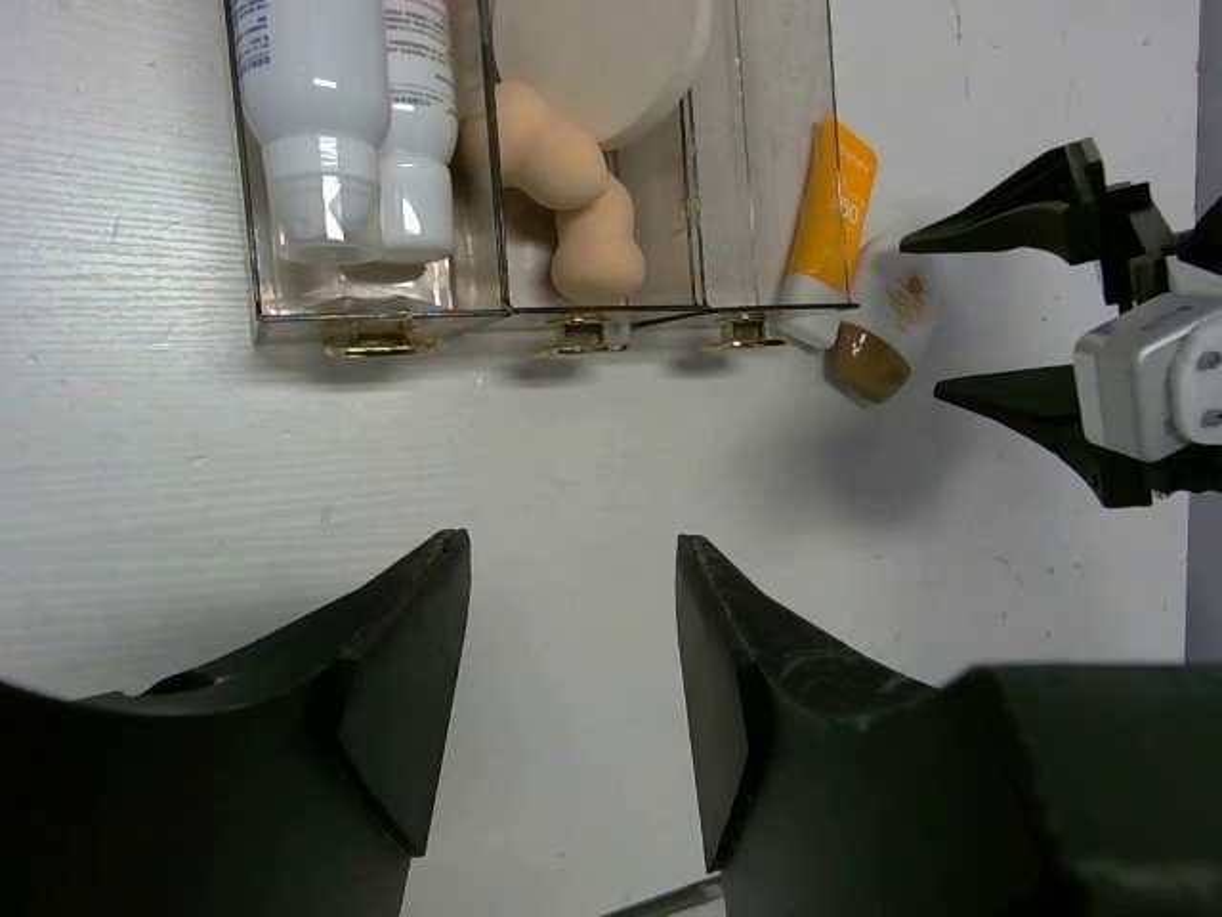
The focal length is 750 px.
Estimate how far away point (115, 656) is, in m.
0.260
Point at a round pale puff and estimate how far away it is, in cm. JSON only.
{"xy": [613, 65], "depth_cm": 28.1}
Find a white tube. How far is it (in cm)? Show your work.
Position in the image: (312, 62)
Edges: (254, 135), (389, 124)
Size in the image = √((389 - 254)² + (135 - 124)²) = 135 px
True size ≈ 3.9 cm
Distance = focal length · true size / size in the image = 750 · 3.9 / 135 = 21.7 cm
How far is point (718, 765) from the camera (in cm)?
9.2
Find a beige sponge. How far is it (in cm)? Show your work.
Position in the image: (600, 258)
Edges: (556, 252), (633, 236)
Size in the image = √((633 - 556)² + (252 - 236)²) = 79 px
True size ≈ 3.2 cm
Distance = focal length · true size / size in the image = 750 · 3.2 / 79 = 30.4 cm
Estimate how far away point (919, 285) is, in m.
0.402
